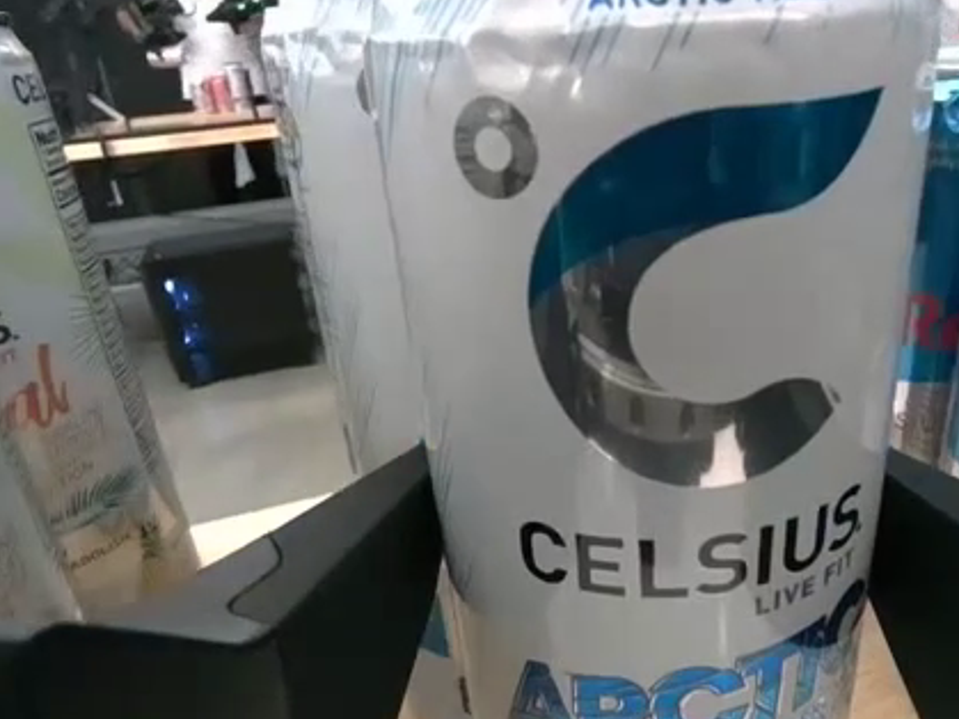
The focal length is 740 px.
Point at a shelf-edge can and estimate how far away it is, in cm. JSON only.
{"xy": [669, 340], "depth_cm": 6.5}
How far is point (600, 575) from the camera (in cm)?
7.6
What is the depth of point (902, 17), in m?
0.061
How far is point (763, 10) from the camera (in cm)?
5.6
